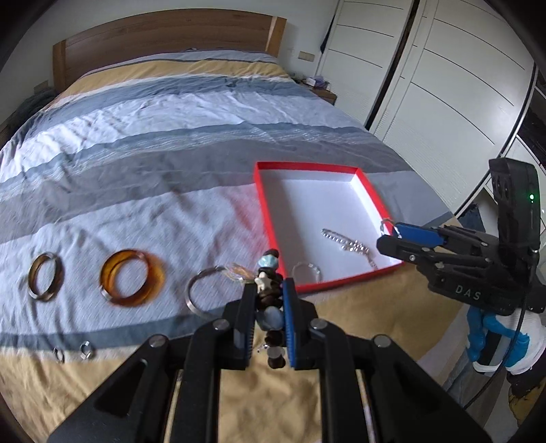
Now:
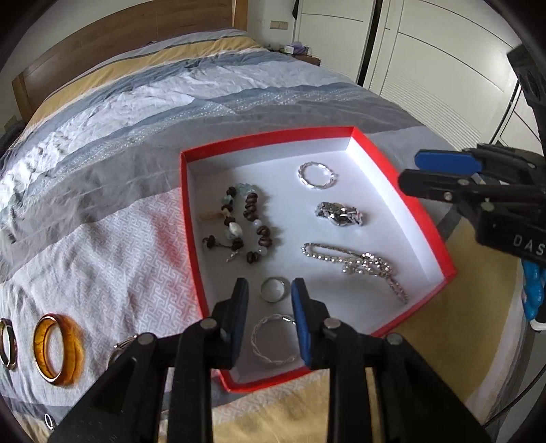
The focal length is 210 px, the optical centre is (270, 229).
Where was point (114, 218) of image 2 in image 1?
[198, 193]
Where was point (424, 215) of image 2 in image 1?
[391, 224]
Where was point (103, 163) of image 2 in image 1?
[175, 153]
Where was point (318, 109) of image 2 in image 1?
[334, 149]
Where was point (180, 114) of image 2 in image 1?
[233, 131]
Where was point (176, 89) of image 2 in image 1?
[224, 106]
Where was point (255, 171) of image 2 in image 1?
[294, 185]
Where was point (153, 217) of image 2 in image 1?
[231, 199]
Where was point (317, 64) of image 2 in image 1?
[334, 100]
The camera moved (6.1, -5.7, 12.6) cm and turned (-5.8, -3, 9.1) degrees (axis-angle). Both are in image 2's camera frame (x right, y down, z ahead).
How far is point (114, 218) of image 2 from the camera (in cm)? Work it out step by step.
Match in image 1: (198, 193)
Lens distortion: too large to triangulate
Depth by eye ~ 17.7 cm
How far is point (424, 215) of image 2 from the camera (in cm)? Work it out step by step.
Match in image 1: (391, 224)
Lens distortion: too large to triangulate
Depth by eye ~ 16.1 cm
